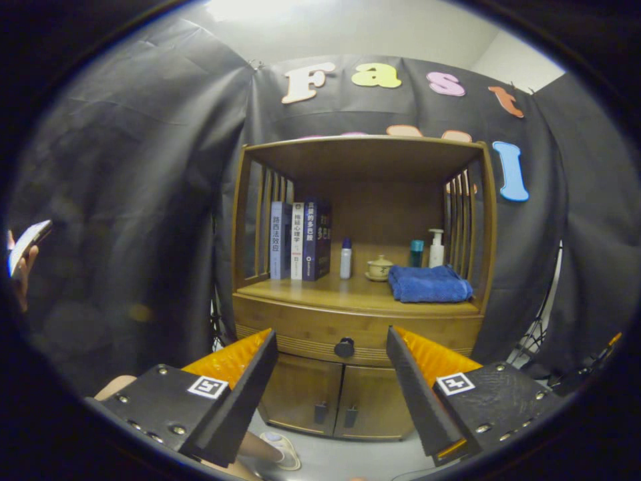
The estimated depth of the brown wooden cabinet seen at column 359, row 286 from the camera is 56cm.
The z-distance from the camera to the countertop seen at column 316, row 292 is 49cm.
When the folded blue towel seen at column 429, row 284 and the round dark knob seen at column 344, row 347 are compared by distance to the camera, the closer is the round dark knob.
